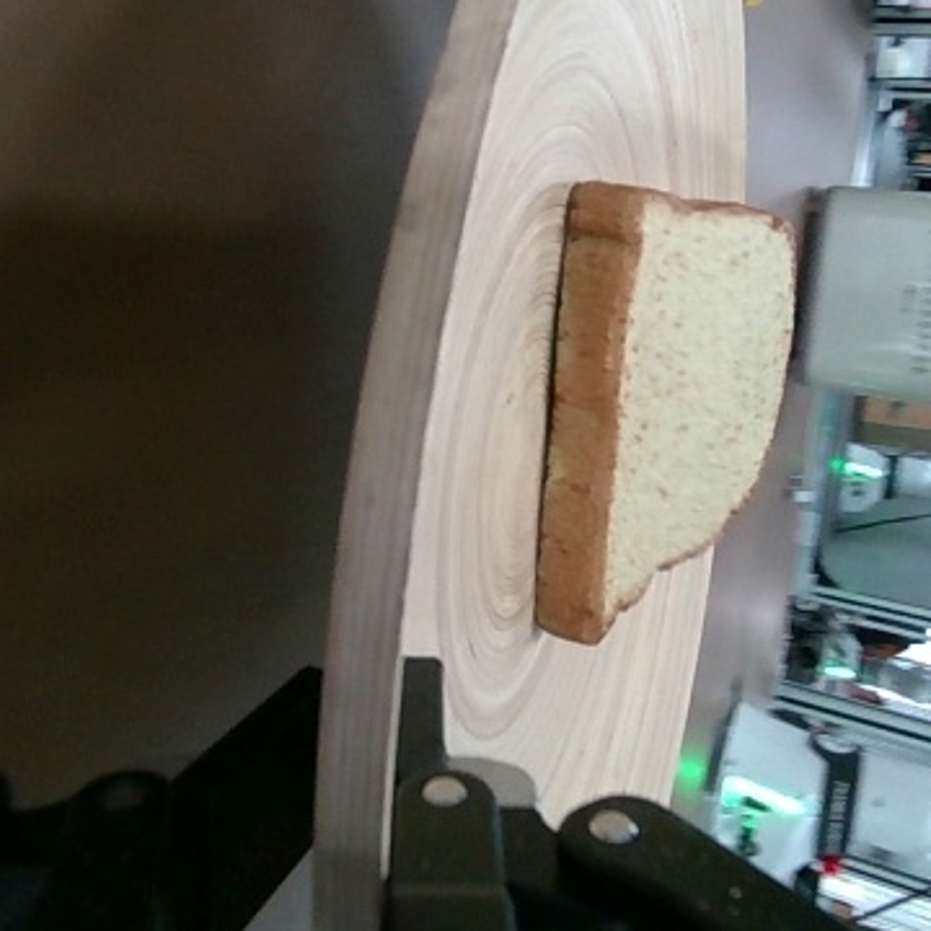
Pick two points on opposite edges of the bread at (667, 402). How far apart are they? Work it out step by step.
Actual span: about 8.2 cm
Opposite edges: (653, 573), (685, 202)
Span in pixels = sqrt((685 - 653)^2 + (573 - 202)^2) = 372 px
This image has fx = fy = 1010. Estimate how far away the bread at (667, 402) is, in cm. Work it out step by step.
Distance from the camera = focal length * actual span / span in pixels = 1010 * 8.2 / 372 = 22.3 cm
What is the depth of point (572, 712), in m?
0.23
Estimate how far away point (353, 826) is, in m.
0.10
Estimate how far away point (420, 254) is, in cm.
11.0
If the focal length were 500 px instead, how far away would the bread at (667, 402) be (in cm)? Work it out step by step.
Distance from the camera = focal length * actual span / span in pixels = 500 * 8.2 / 372 = 11.0 cm
